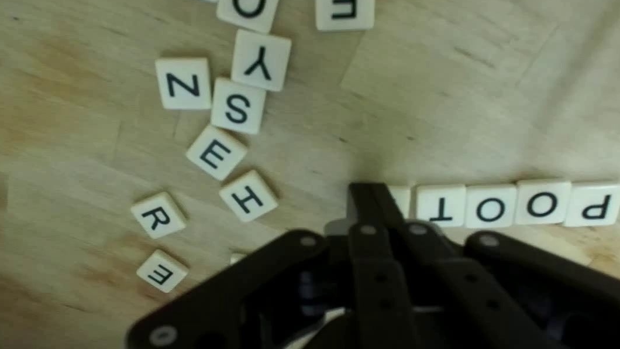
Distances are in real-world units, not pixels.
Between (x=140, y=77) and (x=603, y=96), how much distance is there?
163 millimetres

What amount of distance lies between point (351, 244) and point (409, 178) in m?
0.061

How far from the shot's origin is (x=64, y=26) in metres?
0.147

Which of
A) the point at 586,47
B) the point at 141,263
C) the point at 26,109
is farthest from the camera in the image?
the point at 141,263

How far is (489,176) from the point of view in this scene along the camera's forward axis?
0.169m

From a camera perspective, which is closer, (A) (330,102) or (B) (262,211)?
(A) (330,102)

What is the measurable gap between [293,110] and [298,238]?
5.7 centimetres

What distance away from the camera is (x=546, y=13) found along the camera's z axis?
0.139 meters

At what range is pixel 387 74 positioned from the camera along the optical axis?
0.151 m

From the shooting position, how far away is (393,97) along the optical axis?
155 mm

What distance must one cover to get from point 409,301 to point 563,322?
0.043m

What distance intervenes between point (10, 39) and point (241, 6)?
8.8 centimetres

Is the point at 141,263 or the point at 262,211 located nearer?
the point at 262,211

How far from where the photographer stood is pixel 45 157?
0.575 feet

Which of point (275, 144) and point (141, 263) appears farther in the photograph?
point (141, 263)

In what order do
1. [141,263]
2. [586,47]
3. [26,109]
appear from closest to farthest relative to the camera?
[586,47]
[26,109]
[141,263]

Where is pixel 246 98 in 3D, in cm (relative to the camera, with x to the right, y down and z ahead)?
(-2.3, -2.7, 15.3)

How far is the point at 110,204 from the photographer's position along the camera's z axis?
0.186m

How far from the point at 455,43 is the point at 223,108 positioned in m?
0.083

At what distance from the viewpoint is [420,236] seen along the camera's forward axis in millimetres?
126

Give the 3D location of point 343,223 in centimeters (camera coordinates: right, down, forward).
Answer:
(1.3, 1.9, 16.9)

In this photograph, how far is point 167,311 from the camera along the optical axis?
0.299 feet

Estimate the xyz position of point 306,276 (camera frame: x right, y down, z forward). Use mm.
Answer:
(-1, 28, 117)
